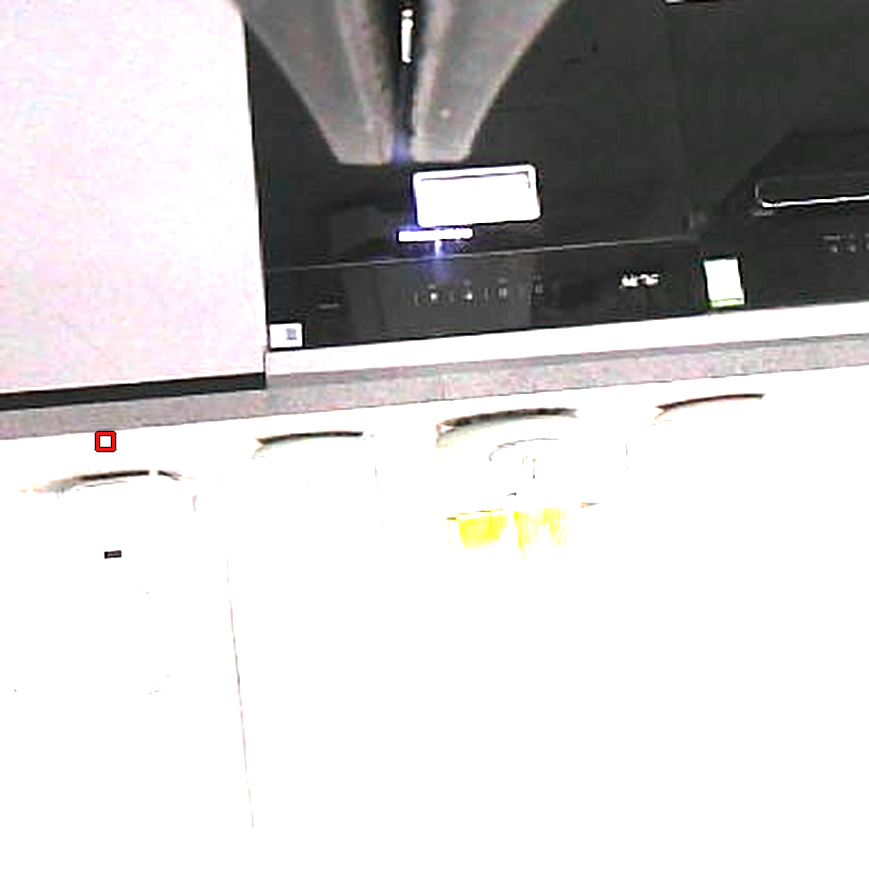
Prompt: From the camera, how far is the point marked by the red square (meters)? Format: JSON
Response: {"result_m": 1.48}

